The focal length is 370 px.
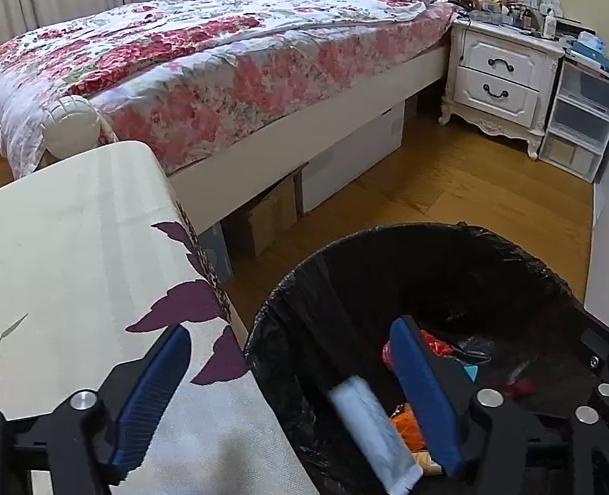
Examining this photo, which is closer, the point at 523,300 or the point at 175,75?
the point at 523,300

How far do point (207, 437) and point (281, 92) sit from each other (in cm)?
78.1

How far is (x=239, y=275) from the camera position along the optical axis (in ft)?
3.37

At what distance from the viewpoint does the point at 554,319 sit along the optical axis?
25.4 centimetres

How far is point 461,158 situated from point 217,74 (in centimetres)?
120.5

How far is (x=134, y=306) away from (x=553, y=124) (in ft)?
5.95

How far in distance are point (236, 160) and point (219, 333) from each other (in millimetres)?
664

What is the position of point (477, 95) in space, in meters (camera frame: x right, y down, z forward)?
(0.821, -0.704, 1.469)

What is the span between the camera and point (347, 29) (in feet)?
2.88

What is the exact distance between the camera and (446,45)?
141.8 cm

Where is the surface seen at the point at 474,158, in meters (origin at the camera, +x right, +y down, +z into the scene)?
(0.760, -0.385, 1.460)

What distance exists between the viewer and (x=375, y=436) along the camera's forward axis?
24.5 cm

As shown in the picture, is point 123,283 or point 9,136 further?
point 9,136

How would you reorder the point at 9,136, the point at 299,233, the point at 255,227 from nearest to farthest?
the point at 9,136 → the point at 255,227 → the point at 299,233

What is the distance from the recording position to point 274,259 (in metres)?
1.07

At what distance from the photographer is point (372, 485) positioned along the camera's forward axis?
23.3cm

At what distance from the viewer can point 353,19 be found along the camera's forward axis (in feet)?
2.96

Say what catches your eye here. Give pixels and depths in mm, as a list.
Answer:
- black-lined trash bin (403, 232): 308 mm
- floral table (47, 251): 200 mm
- white nightstand (497, 84): 1371 mm
- floral cover (225, 61): 627 mm
- grey-blue packet (373, 435): 246 mm
